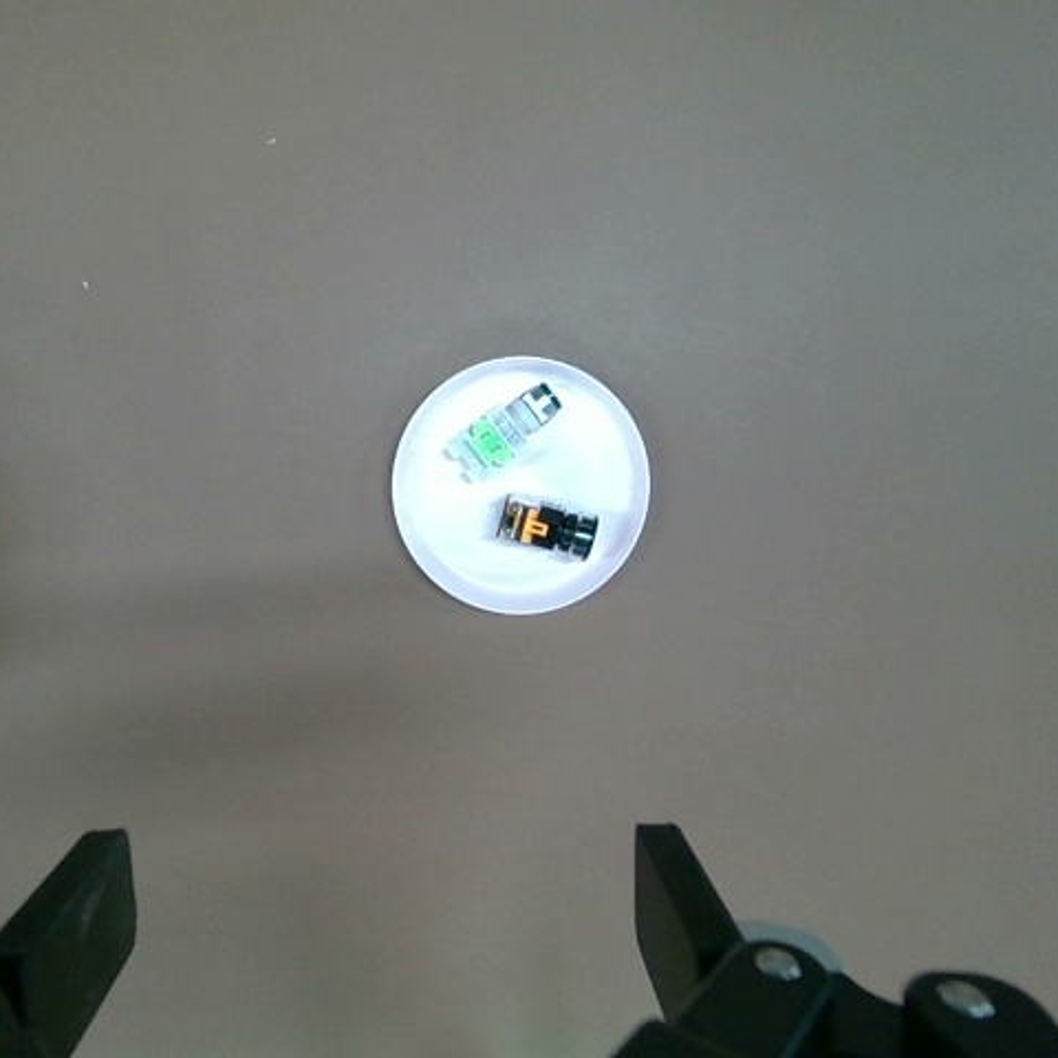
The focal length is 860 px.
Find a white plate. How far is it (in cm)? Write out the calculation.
Position in the image: (583, 463)
Edge pixels: (393, 486), (649, 486)
Apparent size = 649 - 393 = 256 px
Actual size ~ 18.4 cm
Distance from the camera = focal length * actual size / apparent size = 860 * 18.4 / 256 = 61.8 cm
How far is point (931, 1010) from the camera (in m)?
0.094
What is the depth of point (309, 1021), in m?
0.673
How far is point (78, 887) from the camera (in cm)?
12.8
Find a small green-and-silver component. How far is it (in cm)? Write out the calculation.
Position in the image: (494, 439)
Edge pixels: (464, 463), (553, 395)
Apparent size = sqrt((553 - 464)**2 + (463 - 395)**2) = 112 px
Actual size ~ 7.8 cm
Distance from the camera = focal length * actual size / apparent size = 860 * 7.8 / 112 = 59.9 cm
